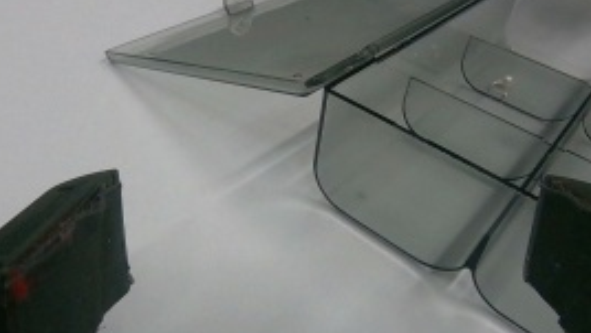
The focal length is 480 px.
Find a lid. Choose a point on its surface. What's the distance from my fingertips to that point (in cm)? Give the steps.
Where the fingertips would meet: pixel (323, 213), depth ≈ 11.4 cm
Lid: pixel (287, 40), depth ≈ 25.9 cm
Forward = object depth − fingertip depth = 25.9 − 11.4 = 14.5 cm
Right of the fingertips ≈ -0.7 cm
Down from the fingertips ≈ -8.4 cm
Distance = √(forward² + right² + down²) = √(14.5² + (-0.7)² + (-8.4)²) = 16.8 cm
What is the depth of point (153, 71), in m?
0.23
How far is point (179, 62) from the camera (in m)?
0.23
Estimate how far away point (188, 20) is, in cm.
26.7
